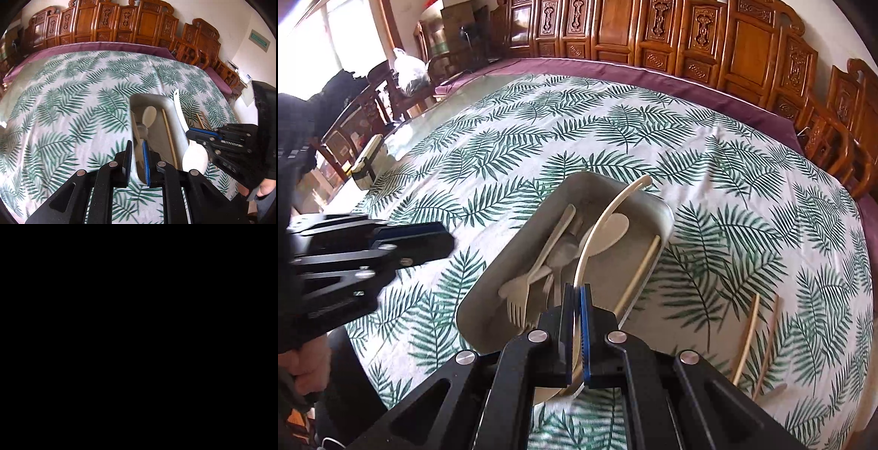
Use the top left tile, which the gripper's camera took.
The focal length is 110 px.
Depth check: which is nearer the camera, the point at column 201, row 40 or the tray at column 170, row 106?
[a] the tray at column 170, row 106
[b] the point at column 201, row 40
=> a
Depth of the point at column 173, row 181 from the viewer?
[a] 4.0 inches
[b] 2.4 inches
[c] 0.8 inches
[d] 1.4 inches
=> b
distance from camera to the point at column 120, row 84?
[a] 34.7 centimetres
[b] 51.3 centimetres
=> a
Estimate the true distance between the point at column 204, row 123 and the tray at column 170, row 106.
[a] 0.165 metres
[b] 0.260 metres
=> a
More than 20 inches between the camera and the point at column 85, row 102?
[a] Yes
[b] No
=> b
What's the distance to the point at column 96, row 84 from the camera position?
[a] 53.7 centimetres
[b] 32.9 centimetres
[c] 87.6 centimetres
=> b
